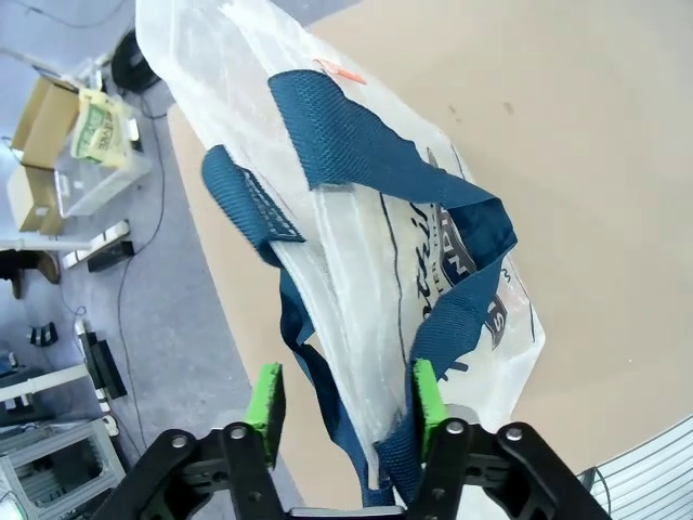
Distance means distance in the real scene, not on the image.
| point <661, 196> to point <579, 270> straight line | 13 centimeters |
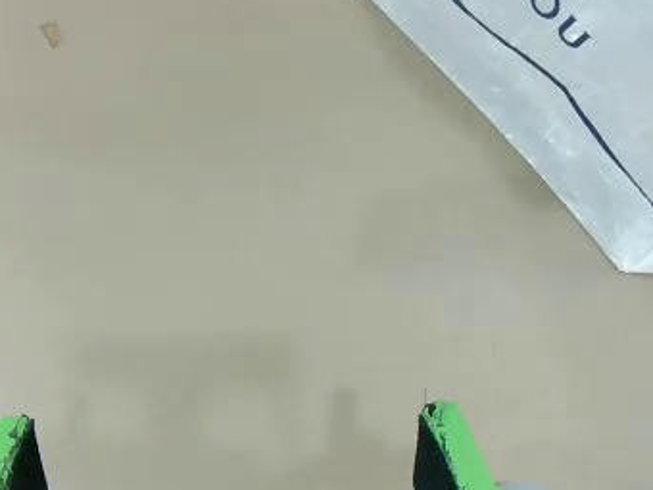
| point <246, 141> to point <98, 231> straight line | 7 centimeters |
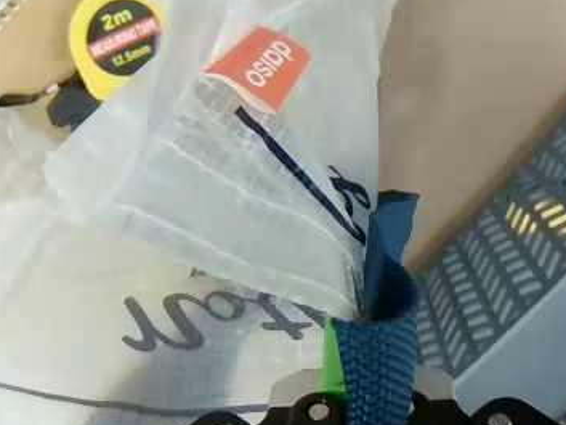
| point <502, 66> to point <393, 396> straight line | 29 centimeters |
